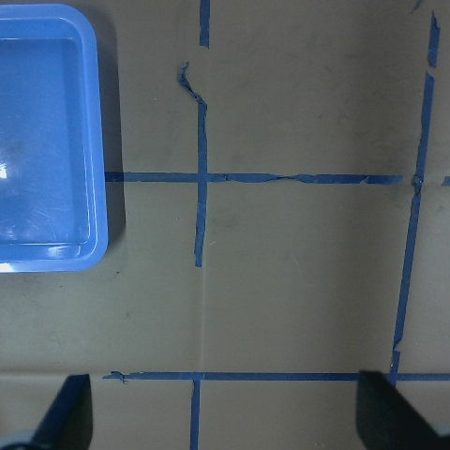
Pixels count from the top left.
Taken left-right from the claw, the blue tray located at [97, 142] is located 4 in to the left.
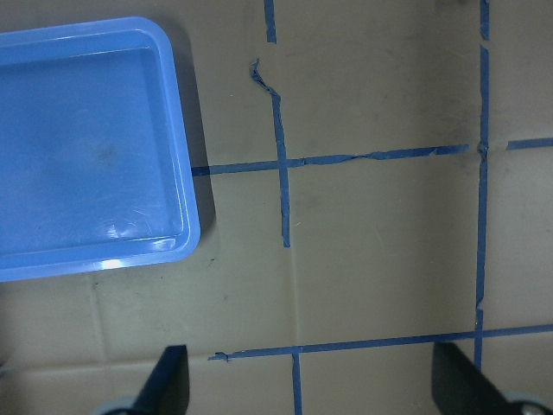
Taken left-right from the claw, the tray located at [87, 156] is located 9 in to the left.
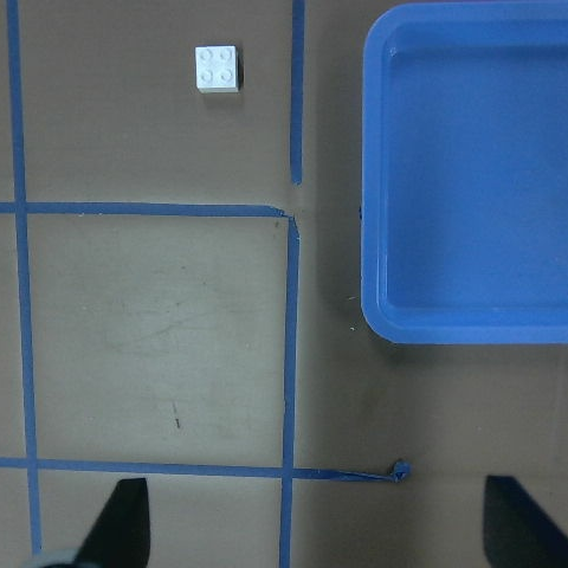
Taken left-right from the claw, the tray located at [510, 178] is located 7 in to the right.
